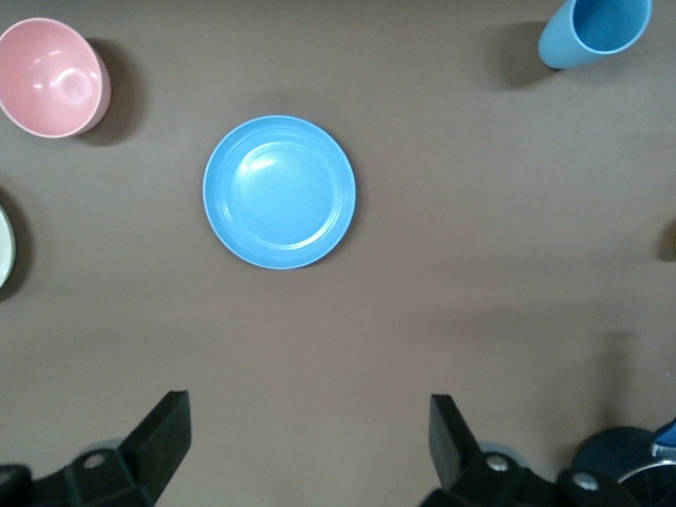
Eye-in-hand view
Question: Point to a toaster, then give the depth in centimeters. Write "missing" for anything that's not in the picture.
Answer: missing

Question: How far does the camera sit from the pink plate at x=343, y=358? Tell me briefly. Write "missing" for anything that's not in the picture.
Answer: missing

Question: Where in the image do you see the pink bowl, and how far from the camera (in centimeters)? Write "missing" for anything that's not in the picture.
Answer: x=51, y=76, 52.4 centimetres

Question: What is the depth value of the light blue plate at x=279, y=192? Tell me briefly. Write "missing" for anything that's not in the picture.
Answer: The light blue plate at x=279, y=192 sits about 54.8 centimetres away.

